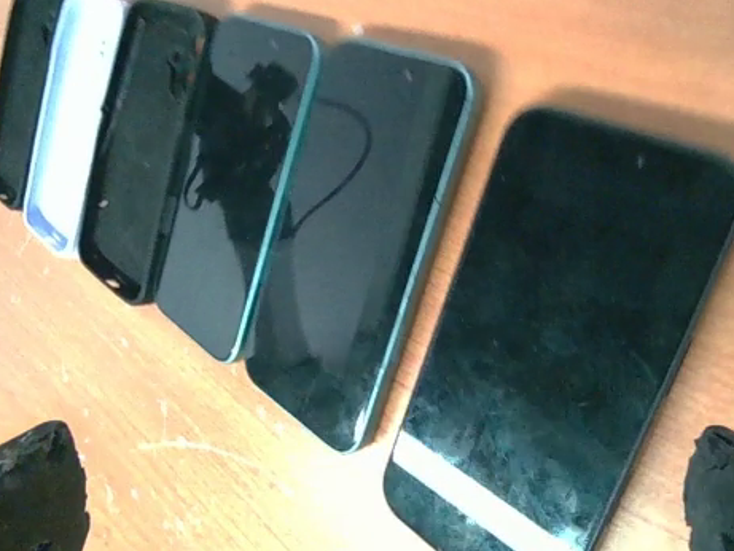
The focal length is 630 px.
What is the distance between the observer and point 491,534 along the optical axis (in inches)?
7.80

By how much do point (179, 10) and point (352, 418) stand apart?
0.686ft

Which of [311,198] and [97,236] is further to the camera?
[97,236]

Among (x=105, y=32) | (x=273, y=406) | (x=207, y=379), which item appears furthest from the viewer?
(x=105, y=32)

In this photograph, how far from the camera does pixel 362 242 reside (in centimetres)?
22.6

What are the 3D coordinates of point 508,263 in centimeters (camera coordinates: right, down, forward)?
(4.4, -0.4, 19.2)

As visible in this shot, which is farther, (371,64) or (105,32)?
(105,32)

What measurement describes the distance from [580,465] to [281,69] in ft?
0.60

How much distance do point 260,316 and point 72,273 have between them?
18.2 centimetres

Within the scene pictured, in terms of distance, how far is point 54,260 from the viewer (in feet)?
1.30

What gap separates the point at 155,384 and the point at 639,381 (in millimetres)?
243

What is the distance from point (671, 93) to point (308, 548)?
0.21 meters

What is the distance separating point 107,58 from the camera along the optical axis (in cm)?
34.9

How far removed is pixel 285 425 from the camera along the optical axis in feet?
0.87

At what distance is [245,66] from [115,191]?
4.86 inches

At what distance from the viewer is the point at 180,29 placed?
30.4 centimetres

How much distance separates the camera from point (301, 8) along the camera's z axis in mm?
257

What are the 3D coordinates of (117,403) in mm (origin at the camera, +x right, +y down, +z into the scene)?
(-138, 71, 350)

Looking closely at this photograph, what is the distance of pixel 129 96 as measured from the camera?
13.07 inches

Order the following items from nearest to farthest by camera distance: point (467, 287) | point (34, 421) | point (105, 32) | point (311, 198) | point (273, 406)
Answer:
point (467, 287) → point (311, 198) → point (273, 406) → point (105, 32) → point (34, 421)

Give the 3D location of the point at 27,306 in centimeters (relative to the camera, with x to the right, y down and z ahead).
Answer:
(-22.9, 2.1, 42.2)

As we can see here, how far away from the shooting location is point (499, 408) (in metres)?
0.20
